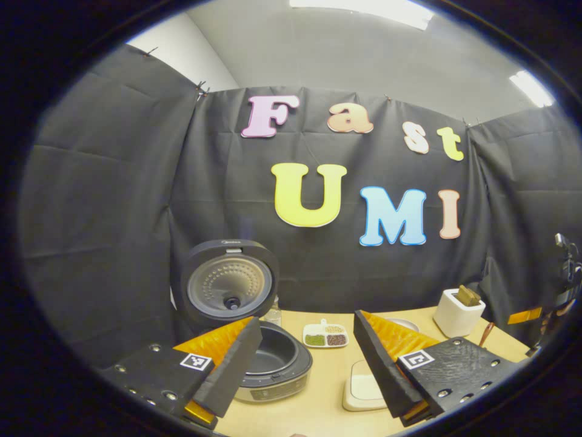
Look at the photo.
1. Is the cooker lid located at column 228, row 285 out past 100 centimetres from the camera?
no
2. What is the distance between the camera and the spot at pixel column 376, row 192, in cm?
It's about 88.5 centimetres away.
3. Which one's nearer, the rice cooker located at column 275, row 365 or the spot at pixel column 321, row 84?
The rice cooker located at column 275, row 365, I think.
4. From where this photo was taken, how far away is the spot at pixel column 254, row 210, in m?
Around 0.904 metres.
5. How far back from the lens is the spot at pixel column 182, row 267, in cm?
Around 35.2 centimetres.
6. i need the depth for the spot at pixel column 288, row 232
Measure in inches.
Maybe 35.2 inches.
